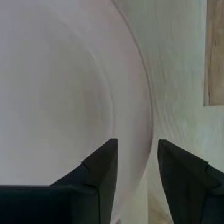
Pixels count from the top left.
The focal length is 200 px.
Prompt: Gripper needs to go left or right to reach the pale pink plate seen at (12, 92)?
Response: Left, judging by the image.

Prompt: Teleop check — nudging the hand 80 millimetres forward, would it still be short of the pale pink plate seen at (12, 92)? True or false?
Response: false

